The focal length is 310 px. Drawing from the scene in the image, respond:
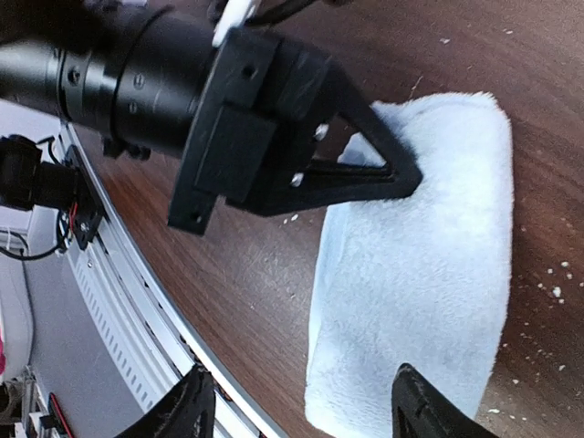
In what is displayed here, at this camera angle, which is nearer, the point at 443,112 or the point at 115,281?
the point at 443,112

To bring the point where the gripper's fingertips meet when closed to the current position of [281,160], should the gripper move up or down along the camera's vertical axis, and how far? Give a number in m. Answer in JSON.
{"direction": "up", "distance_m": 0.075}

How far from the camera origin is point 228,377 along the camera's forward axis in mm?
212

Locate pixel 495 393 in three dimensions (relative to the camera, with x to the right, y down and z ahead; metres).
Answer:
(0.112, 0.100, 0.130)

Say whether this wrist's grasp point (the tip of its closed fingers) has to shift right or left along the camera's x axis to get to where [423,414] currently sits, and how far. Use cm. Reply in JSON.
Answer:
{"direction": "right", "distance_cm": 3.1}

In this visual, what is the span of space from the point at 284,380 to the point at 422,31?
0.26 metres

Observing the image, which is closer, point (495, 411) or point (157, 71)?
point (157, 71)

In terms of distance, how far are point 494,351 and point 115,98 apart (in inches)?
7.42

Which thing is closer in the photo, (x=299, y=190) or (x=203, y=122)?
(x=203, y=122)

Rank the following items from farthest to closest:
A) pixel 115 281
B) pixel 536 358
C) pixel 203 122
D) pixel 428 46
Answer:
1. pixel 115 281
2. pixel 428 46
3. pixel 536 358
4. pixel 203 122

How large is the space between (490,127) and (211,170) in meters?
0.12

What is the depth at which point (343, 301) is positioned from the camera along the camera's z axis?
0.15 meters

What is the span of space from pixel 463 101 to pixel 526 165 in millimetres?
57

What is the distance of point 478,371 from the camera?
116 mm

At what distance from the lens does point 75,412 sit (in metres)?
0.33

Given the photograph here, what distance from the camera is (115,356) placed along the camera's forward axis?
278 millimetres

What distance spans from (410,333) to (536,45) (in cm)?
19.8

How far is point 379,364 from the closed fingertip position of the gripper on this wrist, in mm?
61

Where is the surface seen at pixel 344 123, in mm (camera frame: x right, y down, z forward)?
(32, -62, 198)

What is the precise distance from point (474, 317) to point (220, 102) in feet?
0.44

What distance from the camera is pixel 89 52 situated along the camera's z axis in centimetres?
8.0

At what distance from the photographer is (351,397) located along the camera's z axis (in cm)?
13.5

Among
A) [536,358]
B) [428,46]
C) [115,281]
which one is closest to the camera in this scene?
[536,358]

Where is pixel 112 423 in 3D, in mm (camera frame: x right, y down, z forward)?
(-226, 254, 274)

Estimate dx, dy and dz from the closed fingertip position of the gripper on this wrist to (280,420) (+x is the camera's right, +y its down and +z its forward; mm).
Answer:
(-13, 90, 96)

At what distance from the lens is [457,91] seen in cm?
16.3

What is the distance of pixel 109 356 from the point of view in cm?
28.4
